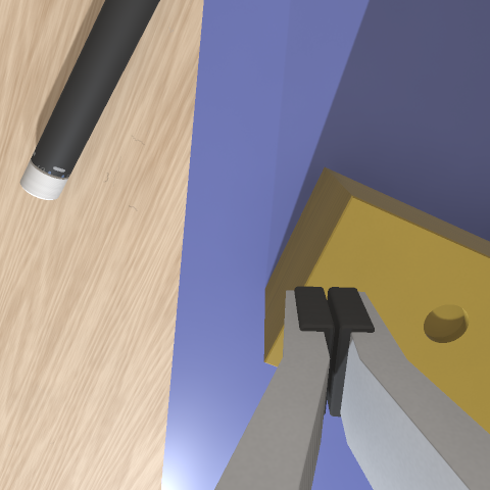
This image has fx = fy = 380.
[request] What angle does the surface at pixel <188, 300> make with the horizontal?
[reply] ~0 deg.
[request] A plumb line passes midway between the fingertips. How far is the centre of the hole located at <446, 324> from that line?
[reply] ~51mm.
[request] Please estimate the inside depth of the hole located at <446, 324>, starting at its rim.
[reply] ~3mm.
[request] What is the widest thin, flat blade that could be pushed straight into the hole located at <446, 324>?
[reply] ~16mm.
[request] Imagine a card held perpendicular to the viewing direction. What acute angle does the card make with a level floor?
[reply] ~20 deg.
